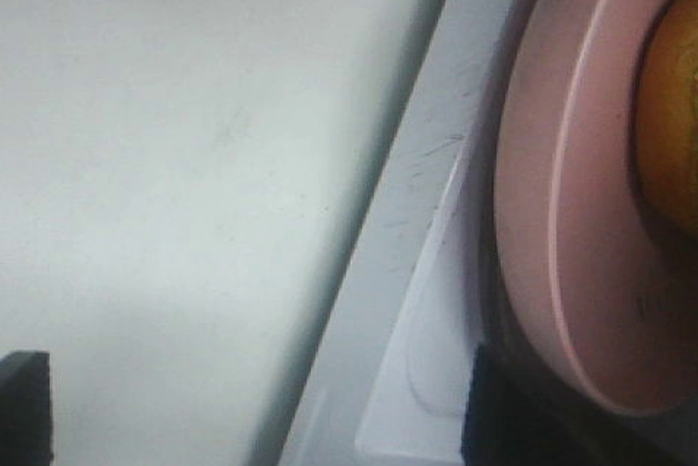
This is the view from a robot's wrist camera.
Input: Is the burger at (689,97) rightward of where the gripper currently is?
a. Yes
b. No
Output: a
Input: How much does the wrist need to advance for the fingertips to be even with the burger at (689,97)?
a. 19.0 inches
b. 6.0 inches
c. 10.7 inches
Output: b
